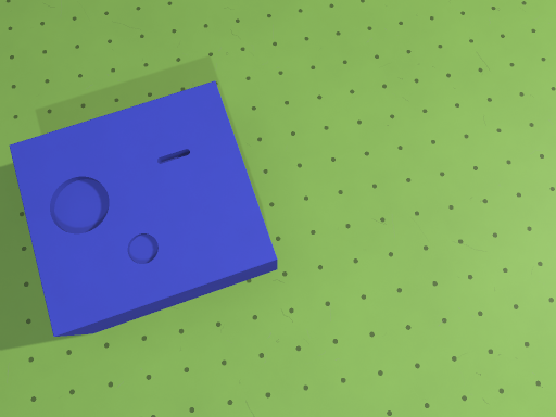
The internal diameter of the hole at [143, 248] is 0.02m.
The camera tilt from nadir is 13 deg.
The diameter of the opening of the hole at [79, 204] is 0.04m.
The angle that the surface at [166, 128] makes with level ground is 0 deg.
